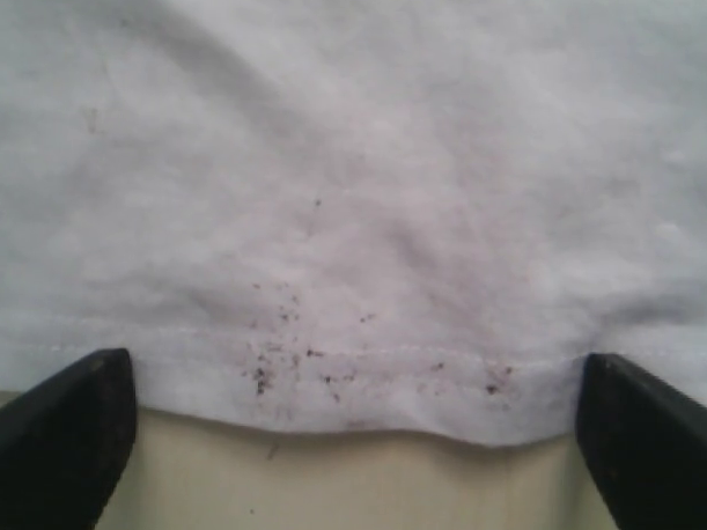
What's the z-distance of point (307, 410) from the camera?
I'd estimate 11.9 centimeters.
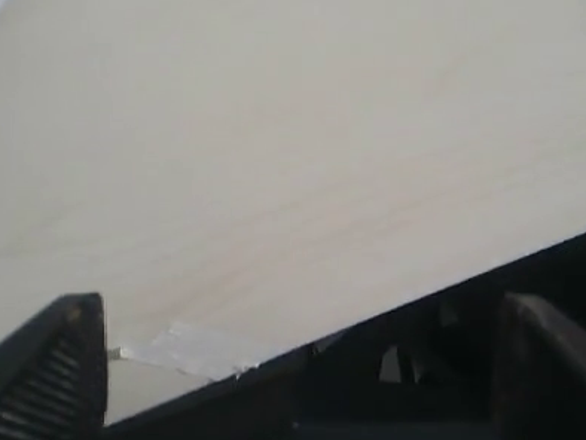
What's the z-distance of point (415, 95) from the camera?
I'd estimate 22.7 centimeters.
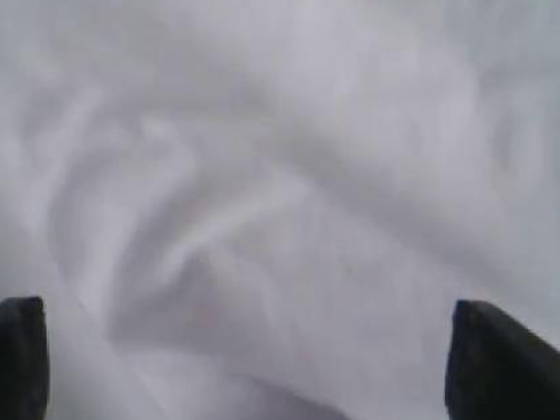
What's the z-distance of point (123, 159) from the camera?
I'd estimate 19.0 centimeters.
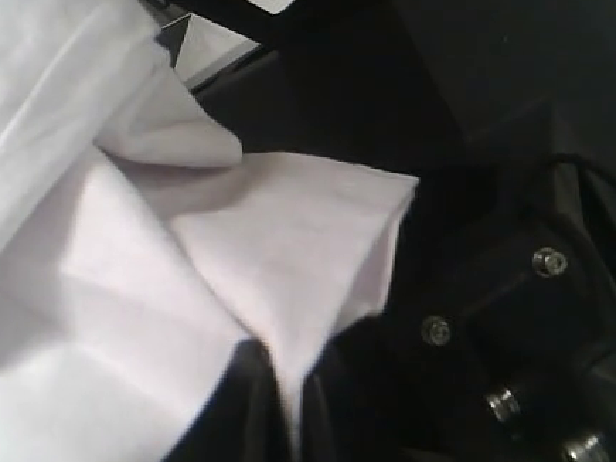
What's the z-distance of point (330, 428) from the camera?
I'd estimate 8.7 centimeters.
